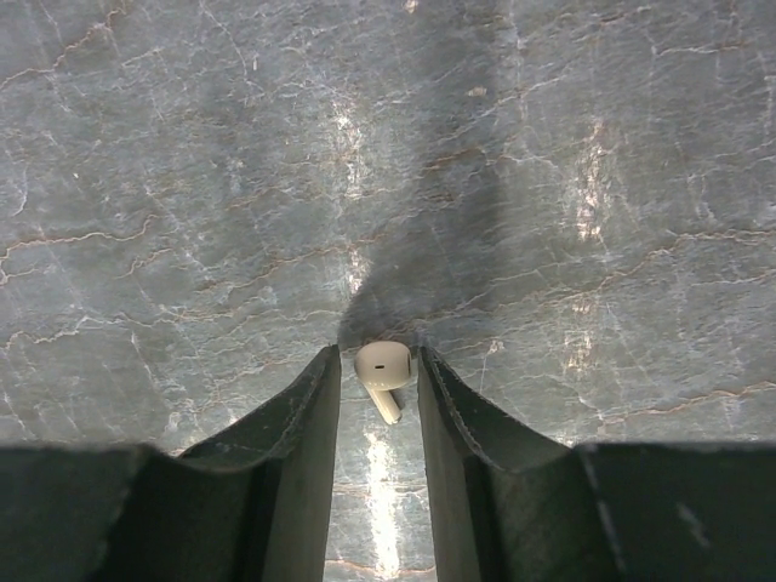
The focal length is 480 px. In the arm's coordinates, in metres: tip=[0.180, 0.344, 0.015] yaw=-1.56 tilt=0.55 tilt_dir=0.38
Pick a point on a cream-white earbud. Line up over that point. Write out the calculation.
Cream-white earbud: pixel (383, 367)
Spot straight below the gripper: (379, 358)
Offset right in the picture ≈ 0.002 m
Offset up in the picture ≈ 0.000 m
Picture right, in the arm's axes = (cos(yaw), sin(yaw)) = (cos(-1.56), sin(-1.56)) = (0.011, -1.000)
Picture up, in the arm's axes = (-sin(yaw), cos(yaw)) = (1.000, 0.011)
Move = offset right × picture right + offset up × picture up = 0.002 × (0.011, -1.000) + 0.000 × (1.000, 0.011) = (0.000, -0.002) m
Target = tip + move = (0.180, 0.344) + (0.000, -0.002) = (0.180, 0.342) m
Distance to move = √(0.000² + (-0.002)²) = 0.002 m
Already lined up (within 0.02 m)? 0.002 < 0.02, so yes
